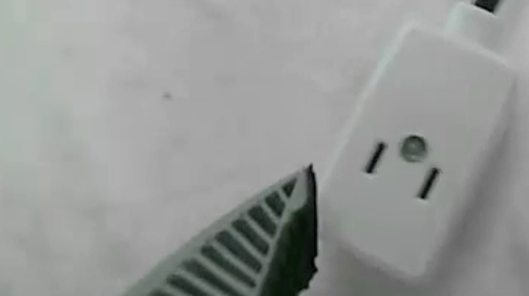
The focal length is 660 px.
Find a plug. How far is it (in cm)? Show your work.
Pixel: (423, 133)
Edges: (358, 257), (487, 13)
Apparent size = √((487 − 358)² + (257 − 13)²) = 276 px
Physical size ≈ 5.7 cm
Distance from the camera = focal length × physical size ÷ apparent size = 660 × 5.7 ÷ 276 = 13.6 cm
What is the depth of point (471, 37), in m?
0.14
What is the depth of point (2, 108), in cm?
17.8
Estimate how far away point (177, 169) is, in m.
0.17
